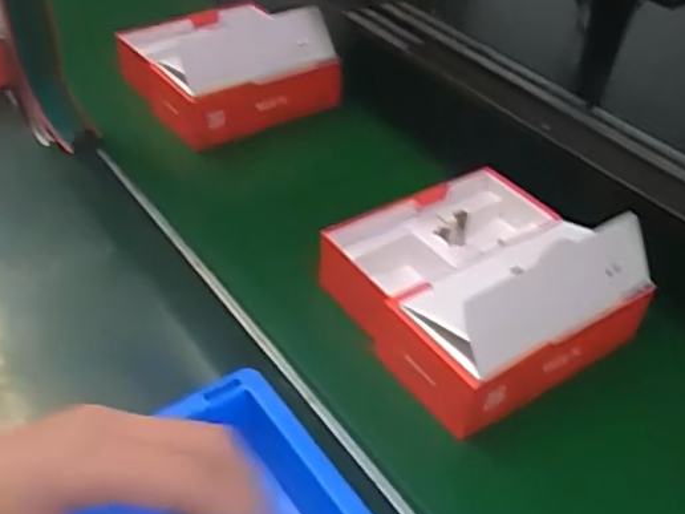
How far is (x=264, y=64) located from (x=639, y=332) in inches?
18.39

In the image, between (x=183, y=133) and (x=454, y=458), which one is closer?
(x=454, y=458)

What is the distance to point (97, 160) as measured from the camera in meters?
0.727

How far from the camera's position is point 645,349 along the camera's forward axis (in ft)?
1.843

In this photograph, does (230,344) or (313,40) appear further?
(313,40)

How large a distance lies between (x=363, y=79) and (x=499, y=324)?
0.600 metres

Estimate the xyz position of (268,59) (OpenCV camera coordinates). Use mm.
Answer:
(-78, -210, 796)

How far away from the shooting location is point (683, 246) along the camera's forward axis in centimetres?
62.7

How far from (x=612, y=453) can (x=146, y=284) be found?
365 millimetres

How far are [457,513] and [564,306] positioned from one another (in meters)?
0.151

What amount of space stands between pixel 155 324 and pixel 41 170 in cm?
24.1

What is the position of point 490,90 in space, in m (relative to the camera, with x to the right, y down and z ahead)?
(0.177, -0.199, 0.895)

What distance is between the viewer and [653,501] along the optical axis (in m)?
0.498

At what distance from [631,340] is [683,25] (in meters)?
0.799

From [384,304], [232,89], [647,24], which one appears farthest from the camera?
[647,24]

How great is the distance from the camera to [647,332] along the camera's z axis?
1.871ft

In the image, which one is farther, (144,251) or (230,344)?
(144,251)

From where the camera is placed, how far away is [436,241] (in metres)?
0.608

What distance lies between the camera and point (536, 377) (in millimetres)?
514

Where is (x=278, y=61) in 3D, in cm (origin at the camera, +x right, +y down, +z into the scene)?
(-6.8, -20.6, 79.1)

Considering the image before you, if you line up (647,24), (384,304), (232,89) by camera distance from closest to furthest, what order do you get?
(384,304) → (232,89) → (647,24)

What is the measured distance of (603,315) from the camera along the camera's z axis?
1.679 ft

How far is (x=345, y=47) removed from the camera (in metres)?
1.002
